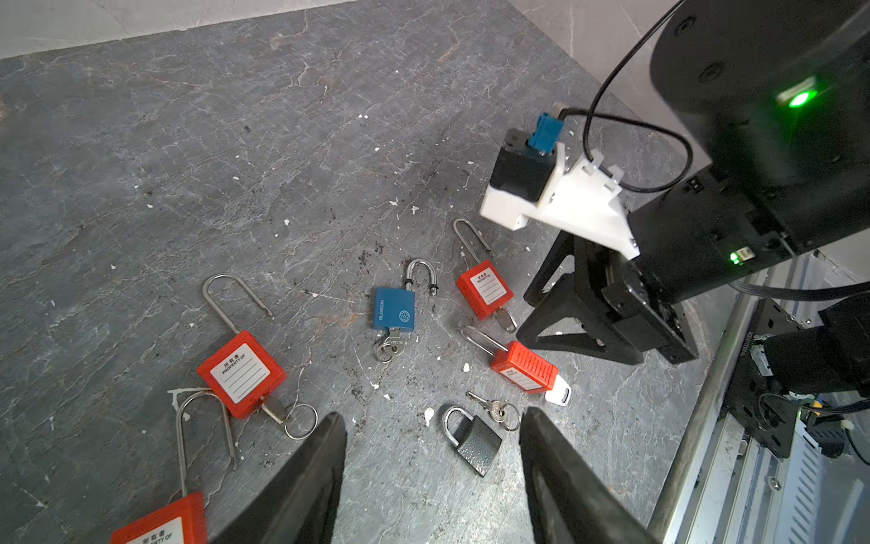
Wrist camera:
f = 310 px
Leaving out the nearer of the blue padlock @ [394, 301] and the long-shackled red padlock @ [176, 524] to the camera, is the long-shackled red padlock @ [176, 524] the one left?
no
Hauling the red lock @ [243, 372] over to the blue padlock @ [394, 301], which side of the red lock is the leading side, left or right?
right
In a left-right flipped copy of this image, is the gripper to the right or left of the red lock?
left
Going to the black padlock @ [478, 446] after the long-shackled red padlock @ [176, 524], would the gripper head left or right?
right
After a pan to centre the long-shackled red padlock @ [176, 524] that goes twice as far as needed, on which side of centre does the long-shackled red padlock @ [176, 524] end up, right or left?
right
